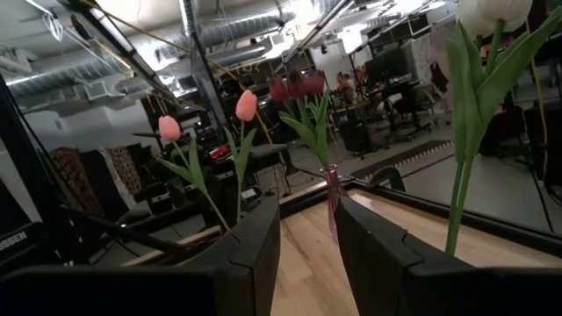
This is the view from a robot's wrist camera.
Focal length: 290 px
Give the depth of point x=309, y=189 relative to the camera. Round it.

89 centimeters from the camera.

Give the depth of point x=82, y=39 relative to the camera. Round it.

345 centimeters from the camera.

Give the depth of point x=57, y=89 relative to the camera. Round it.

415 centimeters from the camera.

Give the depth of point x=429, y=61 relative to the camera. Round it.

475 centimeters from the camera.

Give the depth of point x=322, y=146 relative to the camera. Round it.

50 centimeters from the camera.

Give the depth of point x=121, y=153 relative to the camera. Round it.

484 centimeters from the camera.

